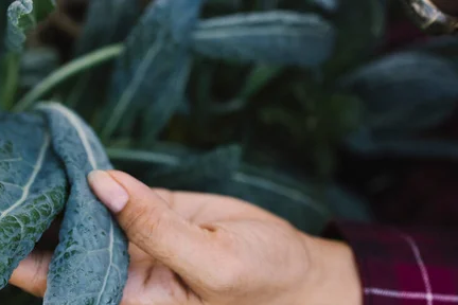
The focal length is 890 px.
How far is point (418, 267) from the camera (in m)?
0.48
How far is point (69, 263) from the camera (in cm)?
36.8
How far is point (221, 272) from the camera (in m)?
0.40
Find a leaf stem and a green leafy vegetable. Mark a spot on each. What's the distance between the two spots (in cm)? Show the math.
Leaf stem: at (67, 74), depth ≈ 50.4 cm
Green leafy vegetable: at (78, 263), depth ≈ 36.8 cm
Gap in the image plane ≈ 10.1 cm
Depth gap = 50.4 - 36.8 = 13.6 cm
Total distance = √(gap in the image plane² + depth gap²) = √(10.1² + 13.6²) = 16.9 cm
